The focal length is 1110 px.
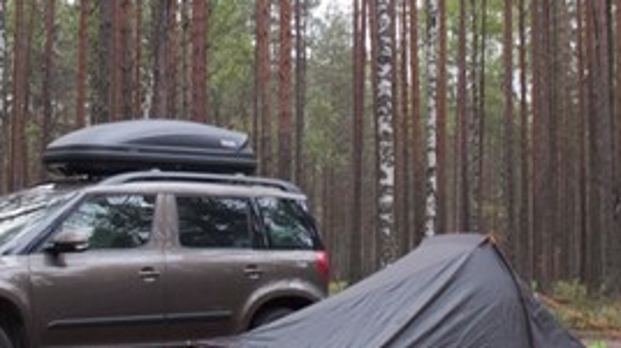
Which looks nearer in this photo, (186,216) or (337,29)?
(186,216)

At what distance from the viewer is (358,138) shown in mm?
33608

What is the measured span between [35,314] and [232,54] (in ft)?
109

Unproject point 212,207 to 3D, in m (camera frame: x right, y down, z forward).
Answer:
(-0.92, 0.31, 10.40)

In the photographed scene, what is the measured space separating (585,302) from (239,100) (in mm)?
31529

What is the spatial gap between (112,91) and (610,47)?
464 inches

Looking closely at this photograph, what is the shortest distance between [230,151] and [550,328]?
3.51 meters

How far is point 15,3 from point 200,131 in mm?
27249

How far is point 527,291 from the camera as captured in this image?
31.8 feet

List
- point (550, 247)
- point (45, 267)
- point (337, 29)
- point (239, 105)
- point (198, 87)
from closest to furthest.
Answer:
point (45, 267), point (198, 87), point (550, 247), point (239, 105), point (337, 29)

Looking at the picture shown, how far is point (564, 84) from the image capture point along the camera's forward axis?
36.4 metres

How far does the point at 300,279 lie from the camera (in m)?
10.7

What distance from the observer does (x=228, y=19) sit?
39.5 meters

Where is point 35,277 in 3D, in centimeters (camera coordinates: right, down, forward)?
(-227, 86, 904)

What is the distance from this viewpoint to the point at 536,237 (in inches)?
1209

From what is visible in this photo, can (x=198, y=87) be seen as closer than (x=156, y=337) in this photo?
No

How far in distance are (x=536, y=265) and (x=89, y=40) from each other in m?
14.3

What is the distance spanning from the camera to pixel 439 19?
32.5 m

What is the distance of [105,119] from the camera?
78.0 ft

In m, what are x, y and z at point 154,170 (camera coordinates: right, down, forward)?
(-1.48, -0.03, 10.48)

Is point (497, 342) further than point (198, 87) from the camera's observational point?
No

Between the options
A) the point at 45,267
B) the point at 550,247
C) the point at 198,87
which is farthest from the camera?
the point at 550,247

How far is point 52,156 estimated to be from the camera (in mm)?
10391
